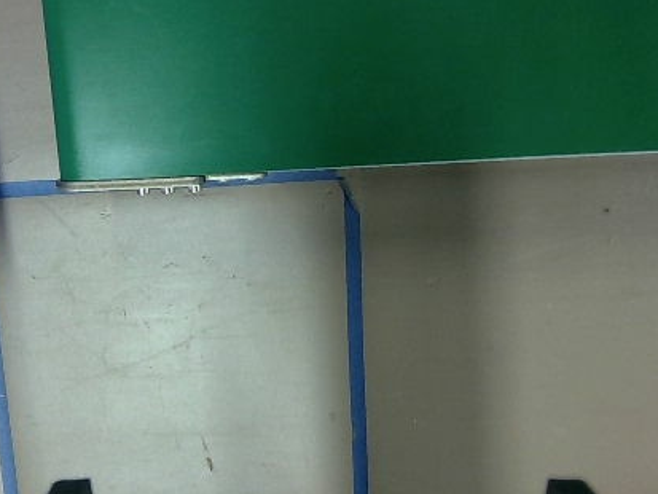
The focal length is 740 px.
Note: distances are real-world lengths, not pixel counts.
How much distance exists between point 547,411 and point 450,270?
119 millimetres

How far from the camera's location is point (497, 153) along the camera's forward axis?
1.308 ft

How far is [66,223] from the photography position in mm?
461

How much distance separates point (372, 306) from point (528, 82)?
0.566 feet

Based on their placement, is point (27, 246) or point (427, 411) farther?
point (427, 411)

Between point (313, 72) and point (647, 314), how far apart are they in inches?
10.94

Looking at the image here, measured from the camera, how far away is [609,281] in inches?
19.41

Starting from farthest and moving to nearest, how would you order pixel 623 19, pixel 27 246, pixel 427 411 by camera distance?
pixel 427 411 > pixel 27 246 > pixel 623 19

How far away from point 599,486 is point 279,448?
0.22m

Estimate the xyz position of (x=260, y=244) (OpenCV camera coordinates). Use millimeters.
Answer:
(-44, -2, 472)

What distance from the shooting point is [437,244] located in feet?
1.57

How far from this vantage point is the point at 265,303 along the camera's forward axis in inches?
18.92

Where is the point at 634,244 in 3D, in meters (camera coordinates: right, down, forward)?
(0.194, -0.002, 0.489)

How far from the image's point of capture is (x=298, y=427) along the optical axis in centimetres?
50.0

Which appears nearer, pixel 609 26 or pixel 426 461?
pixel 609 26

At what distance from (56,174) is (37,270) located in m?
0.06

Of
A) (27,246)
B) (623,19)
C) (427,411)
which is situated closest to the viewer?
(623,19)

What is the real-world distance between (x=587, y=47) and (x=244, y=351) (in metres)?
0.27

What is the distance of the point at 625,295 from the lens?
0.50 meters

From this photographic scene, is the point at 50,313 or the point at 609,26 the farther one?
the point at 50,313

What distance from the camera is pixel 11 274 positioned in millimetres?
465

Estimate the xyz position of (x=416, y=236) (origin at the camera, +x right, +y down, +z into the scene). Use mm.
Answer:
(55, -7, 478)

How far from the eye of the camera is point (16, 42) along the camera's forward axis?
1.431 ft
